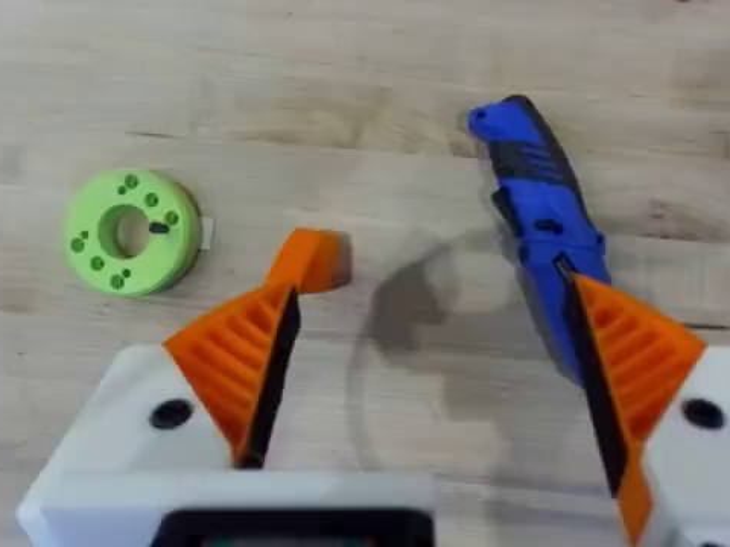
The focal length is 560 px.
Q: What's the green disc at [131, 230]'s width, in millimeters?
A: about 93 millimeters
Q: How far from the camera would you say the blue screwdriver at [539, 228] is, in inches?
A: about 13.9 inches
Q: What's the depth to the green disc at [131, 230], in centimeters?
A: about 39.8 centimeters
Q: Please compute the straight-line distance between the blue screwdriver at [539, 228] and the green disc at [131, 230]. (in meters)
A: about 0.286 meters
